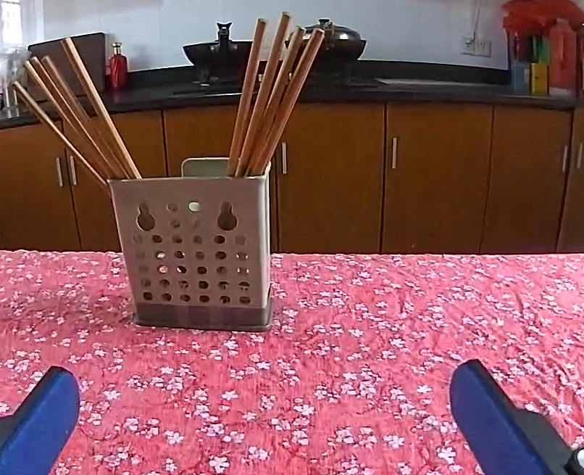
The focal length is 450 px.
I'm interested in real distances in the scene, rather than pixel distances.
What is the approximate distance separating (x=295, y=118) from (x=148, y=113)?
0.498 metres

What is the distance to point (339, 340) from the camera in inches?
15.01

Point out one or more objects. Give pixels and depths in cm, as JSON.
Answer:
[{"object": "beige perforated utensil holder", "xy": [193, 254], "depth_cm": 36.9}, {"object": "red flowered tablecloth", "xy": [339, 405], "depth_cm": 30.3}]

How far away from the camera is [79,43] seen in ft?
5.764

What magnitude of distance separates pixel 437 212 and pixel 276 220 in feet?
1.949

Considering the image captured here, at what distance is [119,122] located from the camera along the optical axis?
4.657ft

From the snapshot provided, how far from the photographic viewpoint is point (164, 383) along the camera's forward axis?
32.3 centimetres

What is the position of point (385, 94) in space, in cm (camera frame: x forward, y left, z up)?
(143.2, -31.6, 47.8)

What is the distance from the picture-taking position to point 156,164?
58.36 inches

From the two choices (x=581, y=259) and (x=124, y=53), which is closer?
(x=581, y=259)

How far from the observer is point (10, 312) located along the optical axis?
406 mm

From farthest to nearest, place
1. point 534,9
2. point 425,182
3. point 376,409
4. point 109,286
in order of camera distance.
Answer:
1. point 534,9
2. point 425,182
3. point 109,286
4. point 376,409

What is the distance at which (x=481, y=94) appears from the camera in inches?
56.90

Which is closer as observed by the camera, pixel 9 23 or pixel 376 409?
pixel 376 409

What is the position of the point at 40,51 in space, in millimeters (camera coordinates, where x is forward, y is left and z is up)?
(1747, 1180, 891)

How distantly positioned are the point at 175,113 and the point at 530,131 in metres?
1.288

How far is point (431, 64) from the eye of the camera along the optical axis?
6.306 ft

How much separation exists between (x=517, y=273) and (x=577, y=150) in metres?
1.393
